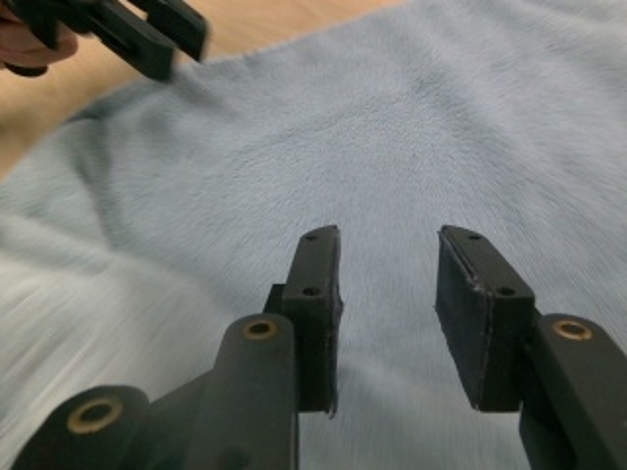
In this picture, how far from the camera is the surface at (614, 132) in inches? Just the number. -> 7.3
In this picture, how far from the camera is the surface at (312, 149) in inches? Just the number. -> 9.1
In this picture, how far from the camera is the surface at (596, 306) in inches? Just the number. -> 5.8
In this picture, how far from the camera is the surface at (578, 183) in inches? Just the number. -> 6.9
In this picture, how far from the camera is the surface at (361, 361) in inches? Just the number. -> 6.3
In this picture, how far from the camera is the surface at (320, 361) in inches? Just the number. -> 3.0
